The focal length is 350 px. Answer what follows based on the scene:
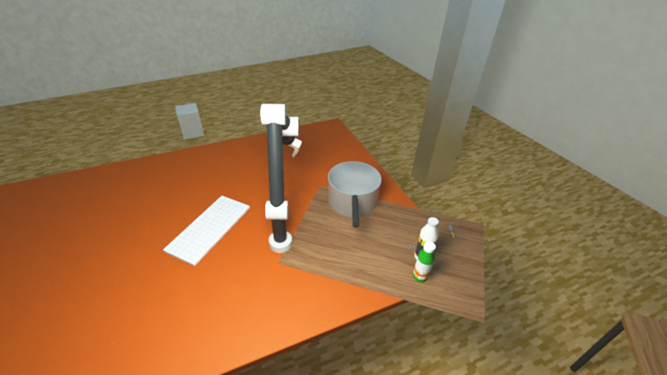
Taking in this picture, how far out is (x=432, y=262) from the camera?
1045mm

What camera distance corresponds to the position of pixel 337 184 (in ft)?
4.71

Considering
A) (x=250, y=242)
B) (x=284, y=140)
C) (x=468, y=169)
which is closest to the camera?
(x=284, y=140)

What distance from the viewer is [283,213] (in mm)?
1072

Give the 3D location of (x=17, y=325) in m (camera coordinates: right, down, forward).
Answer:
(-0.870, 0.380, 0.965)

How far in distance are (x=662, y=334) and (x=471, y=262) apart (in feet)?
2.63

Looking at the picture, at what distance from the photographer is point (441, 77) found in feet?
6.93

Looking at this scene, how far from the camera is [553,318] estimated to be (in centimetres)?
182.0

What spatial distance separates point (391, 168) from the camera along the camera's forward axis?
275.6 centimetres

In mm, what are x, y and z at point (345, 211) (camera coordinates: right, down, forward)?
(43, 90, 1306)

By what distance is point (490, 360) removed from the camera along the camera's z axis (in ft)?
5.40

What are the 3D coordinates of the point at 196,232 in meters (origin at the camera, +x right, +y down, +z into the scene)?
(-0.477, 0.156, 1.217)

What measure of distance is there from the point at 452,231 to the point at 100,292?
1160mm

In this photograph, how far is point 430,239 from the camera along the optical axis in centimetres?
109.1

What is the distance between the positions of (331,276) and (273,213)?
0.899ft

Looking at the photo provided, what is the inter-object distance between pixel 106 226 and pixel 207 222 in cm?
35.8

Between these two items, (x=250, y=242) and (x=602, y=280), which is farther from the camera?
(x=602, y=280)

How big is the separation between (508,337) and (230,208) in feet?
4.85

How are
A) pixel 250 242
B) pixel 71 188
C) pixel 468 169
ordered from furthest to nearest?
pixel 468 169 → pixel 71 188 → pixel 250 242

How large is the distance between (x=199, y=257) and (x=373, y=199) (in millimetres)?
629

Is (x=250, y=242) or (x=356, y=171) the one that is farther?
(x=356, y=171)

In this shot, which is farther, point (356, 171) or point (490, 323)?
point (490, 323)

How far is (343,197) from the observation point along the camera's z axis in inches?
49.71
